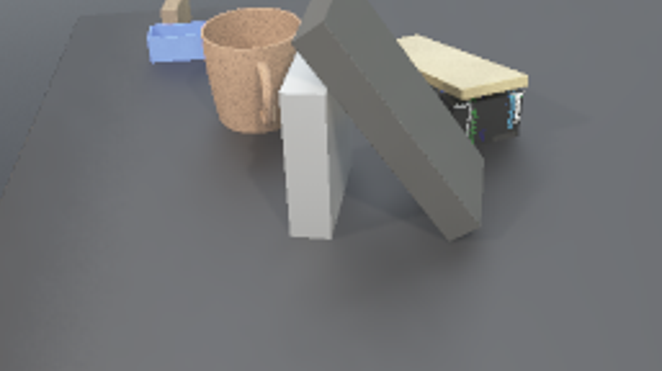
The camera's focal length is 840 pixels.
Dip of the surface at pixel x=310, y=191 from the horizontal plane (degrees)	90°
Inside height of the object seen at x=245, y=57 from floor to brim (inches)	3.4 inches
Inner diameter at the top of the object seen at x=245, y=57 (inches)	3.5 inches
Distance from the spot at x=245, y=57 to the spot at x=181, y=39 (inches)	8.0 inches
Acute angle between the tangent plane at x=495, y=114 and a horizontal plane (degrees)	90°
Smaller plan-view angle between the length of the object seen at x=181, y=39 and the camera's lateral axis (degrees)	4°
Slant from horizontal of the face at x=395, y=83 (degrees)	54°
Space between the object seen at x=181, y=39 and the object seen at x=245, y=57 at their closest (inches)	3.8 inches
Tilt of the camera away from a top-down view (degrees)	56°
